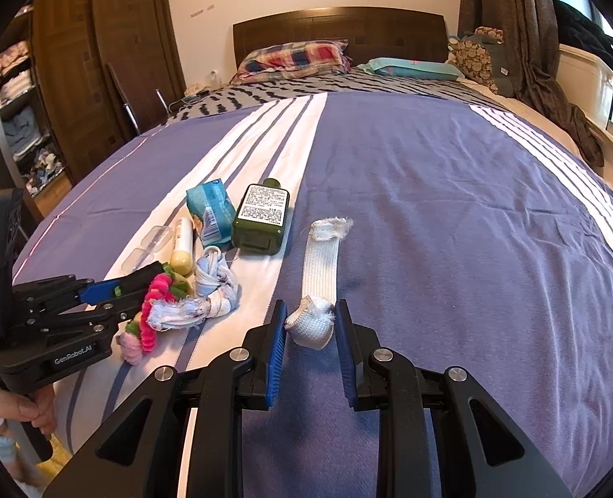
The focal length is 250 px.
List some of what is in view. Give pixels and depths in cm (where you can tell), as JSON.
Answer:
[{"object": "white woven elastic strap", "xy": [320, 265], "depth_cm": 14.3}, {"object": "wooden wardrobe", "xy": [86, 83]}, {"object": "plaid pillow", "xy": [296, 58], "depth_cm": 108.4}, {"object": "dark wooden headboard", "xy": [337, 26]}]

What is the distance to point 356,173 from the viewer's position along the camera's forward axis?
273 mm

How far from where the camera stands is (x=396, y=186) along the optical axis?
0.244m

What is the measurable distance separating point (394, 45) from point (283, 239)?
1750 millimetres

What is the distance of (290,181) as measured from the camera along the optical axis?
0.903 feet

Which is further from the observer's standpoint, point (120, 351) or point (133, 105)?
point (133, 105)

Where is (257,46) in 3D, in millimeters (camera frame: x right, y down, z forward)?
(-347, -1419, 1294)

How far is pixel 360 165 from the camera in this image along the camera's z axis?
285 millimetres

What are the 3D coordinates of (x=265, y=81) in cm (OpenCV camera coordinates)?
(-23.0, -93.5, 115.0)

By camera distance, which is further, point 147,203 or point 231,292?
point 147,203

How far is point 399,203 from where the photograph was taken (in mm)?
221

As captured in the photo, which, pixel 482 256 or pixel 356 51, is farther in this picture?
pixel 356 51

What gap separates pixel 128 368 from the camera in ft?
0.431

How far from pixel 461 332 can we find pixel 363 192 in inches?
6.45

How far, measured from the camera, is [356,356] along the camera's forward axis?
0.075 m

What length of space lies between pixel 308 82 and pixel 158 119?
3.652 feet

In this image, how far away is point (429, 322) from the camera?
0.131 metres

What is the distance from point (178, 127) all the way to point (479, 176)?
2.694 feet
